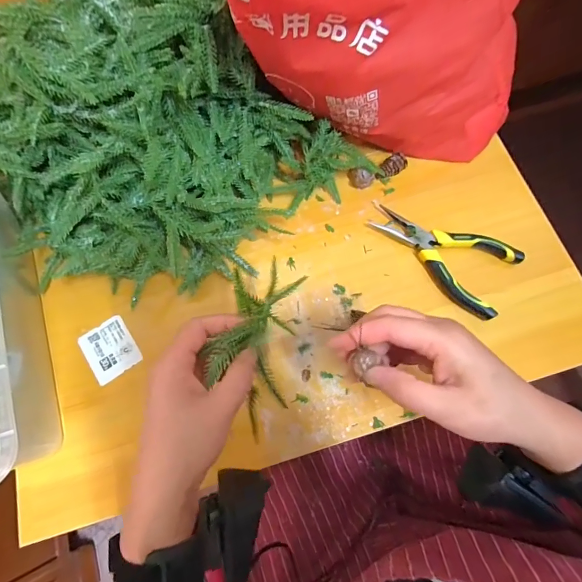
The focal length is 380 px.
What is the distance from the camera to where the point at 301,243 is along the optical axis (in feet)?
1.39

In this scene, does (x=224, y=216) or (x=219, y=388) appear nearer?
(x=219, y=388)

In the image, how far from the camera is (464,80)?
0.38 meters

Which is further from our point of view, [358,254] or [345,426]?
[358,254]

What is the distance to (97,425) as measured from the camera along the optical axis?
0.38 meters

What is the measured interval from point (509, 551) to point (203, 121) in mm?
429

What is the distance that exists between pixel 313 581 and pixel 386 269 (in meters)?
0.31

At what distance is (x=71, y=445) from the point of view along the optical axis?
36.7 centimetres

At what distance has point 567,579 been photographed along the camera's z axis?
20.5 cm

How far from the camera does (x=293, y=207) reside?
436 mm

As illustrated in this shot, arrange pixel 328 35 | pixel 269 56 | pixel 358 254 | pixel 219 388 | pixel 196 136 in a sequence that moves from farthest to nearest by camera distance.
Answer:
1. pixel 358 254
2. pixel 196 136
3. pixel 269 56
4. pixel 328 35
5. pixel 219 388

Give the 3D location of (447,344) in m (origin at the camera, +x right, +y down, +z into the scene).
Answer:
(0.093, 0.032, 0.227)

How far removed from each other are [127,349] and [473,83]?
0.45 meters

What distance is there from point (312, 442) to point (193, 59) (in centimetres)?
35.6

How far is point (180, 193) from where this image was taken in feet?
1.21

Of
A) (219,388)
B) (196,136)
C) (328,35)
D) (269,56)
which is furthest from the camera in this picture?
(196,136)

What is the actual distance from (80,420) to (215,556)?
205 millimetres

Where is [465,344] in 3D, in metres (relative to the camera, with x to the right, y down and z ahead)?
(0.104, 0.032, 0.226)

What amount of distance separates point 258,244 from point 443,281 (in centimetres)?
20.2

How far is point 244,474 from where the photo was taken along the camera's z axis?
0.895 ft

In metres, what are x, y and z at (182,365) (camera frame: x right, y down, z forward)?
(-0.069, 0.048, 0.243)

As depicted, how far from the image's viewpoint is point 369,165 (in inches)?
16.89
